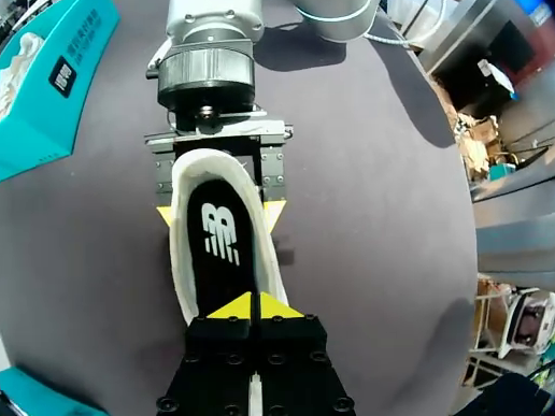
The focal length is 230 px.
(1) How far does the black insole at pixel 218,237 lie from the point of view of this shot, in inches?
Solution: 8.0
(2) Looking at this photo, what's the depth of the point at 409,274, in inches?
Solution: 10.2
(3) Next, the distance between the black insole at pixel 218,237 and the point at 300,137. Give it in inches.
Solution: 6.1
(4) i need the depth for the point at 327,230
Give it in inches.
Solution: 10.0
